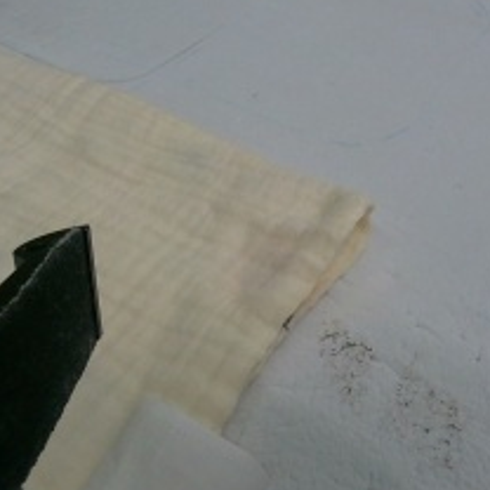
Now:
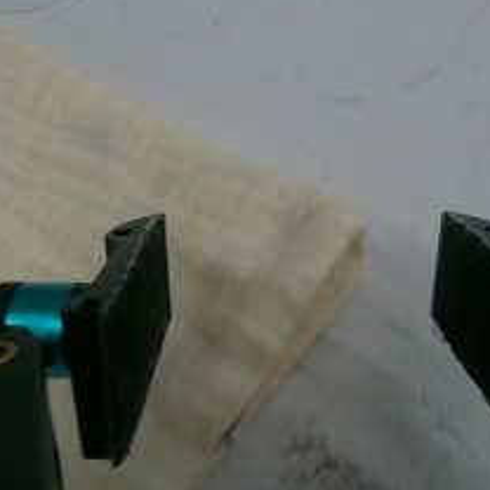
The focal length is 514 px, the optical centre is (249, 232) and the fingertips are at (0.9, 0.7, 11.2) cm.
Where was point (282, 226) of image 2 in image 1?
[321, 208]
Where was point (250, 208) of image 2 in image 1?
[301, 197]
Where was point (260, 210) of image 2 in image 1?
[307, 199]
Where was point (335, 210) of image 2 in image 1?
[355, 195]
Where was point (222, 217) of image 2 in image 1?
[283, 202]
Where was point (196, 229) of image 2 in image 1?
[266, 208]
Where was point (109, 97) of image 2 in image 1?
[199, 133]
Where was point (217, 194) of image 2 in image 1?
[279, 188]
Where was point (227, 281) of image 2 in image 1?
[289, 235]
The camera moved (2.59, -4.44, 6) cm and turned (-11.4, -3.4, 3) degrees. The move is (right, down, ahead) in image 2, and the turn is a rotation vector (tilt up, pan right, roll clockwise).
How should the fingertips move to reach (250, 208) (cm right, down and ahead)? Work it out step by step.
Same point in image 1: (301, 197)
Lens distortion: small
With the camera's turn undone = (301, 197) rotated by (11.4, 3.4, -3) degrees = (330, 87)
Disparity in y = 87 − 208 = -121 px
Pixels from centre = 87 − 232 = -145 px
Depth = (focal length × move down − pixels from centre × move ahead) / disparity = (514 × (-4.44) − (-145) × 6) / (-121) = (-2282.16 − (-870)) / (-121) = -1412.16 / (-121) = 11.7 cm
Right of the camera = (x − centre x) × depth / focal length = (250 − 249) × 11.7 / 514 = 0.0 cm
Down from the camera = (y − centre y) × depth / focal length = (208 − 232) × 11.7 / 514 = -0.5 cm
From the fingertips = (right, down, depth) − fingertips = (0.0, -0.5, 11.7) − (0.9, 0.7, 11.2) = (-0.9, -1.2, 0.5) cm
Between the fingers? maybe
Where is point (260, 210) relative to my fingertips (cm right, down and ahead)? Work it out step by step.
Same point in image 1: (307, 199)
Lens distortion: small
With the camera's turn undone = (307, 199) rotated by (11.4, 3.4, -3) degrees = (336, 89)
Disparity in y = 89 − 210 = -121 px
Pixels from centre = 89 − 232 = -143 px
Depth = (focal length × move down − pixels from centre × move ahead) / disparity = (514 × (-4.44) − (-143) × 6) / (-121) = (-2282.16 − (-858)) / (-121) = -1424.16 / (-121) = 11.8 cm
Right of the camera = (x − centre x) × depth / focal length = (260 − 249) × 11.8 / 514 = 0.3 cm
Down from the camera = (y − centre y) × depth / focal length = (210 − 232) × 11.8 / 514 = -0.5 cm
From the fingertips = (right, down, depth) − fingertips = (0.3, -0.5, 11.8) − (0.9, 0.7, 11.2) = (-0.6, -1.2, 0.6) cm
Between the fingers? maybe
